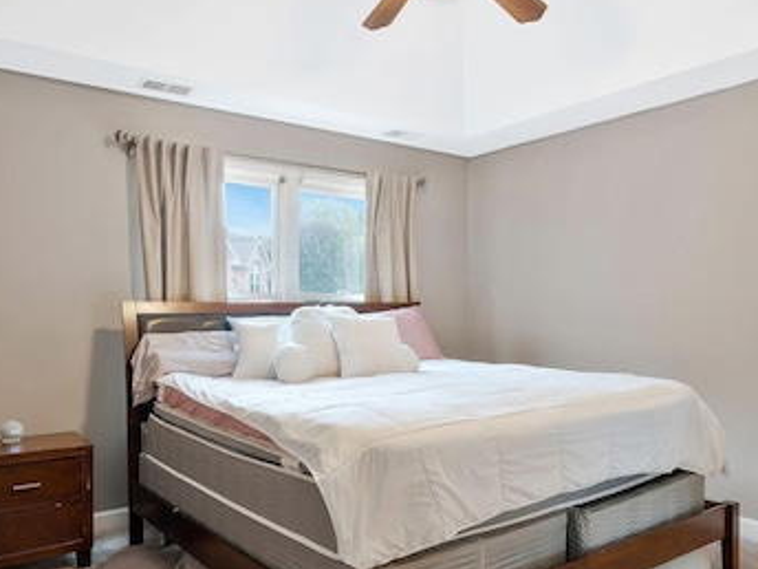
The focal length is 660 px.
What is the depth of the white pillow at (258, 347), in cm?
340.4
